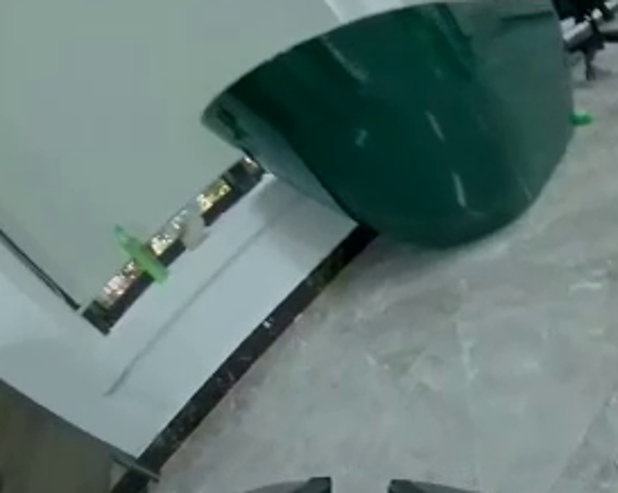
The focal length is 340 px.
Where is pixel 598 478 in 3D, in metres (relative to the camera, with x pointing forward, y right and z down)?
(0.307, 0.410, 0.311)

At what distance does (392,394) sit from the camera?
0.697 m

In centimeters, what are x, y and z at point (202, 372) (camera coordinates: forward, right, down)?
(114.8, -38.9, 43.3)

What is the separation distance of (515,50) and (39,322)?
1533mm

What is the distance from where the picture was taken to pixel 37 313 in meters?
0.930

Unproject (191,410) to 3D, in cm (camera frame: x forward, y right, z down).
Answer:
(113.0, -44.4, 57.7)

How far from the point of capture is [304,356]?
1.050 metres

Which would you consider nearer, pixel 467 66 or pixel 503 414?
pixel 503 414

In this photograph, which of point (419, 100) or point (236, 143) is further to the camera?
point (236, 143)

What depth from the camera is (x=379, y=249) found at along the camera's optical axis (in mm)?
1296

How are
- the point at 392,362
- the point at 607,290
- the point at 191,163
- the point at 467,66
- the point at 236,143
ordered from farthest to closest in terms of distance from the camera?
the point at 191,163
the point at 236,143
the point at 392,362
the point at 467,66
the point at 607,290

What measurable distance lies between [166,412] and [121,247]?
612 mm

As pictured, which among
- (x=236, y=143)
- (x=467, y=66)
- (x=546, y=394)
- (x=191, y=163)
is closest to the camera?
(x=546, y=394)

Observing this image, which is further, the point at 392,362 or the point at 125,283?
the point at 125,283

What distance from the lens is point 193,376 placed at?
113.4 cm

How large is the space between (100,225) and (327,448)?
106.0cm

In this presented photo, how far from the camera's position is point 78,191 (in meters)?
1.125

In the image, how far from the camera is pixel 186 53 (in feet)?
4.074

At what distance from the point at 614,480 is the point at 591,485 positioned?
0.112ft

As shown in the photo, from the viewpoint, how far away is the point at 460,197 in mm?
819

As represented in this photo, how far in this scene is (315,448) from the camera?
70.6cm

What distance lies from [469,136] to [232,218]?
78.1cm

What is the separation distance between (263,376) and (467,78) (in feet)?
3.399
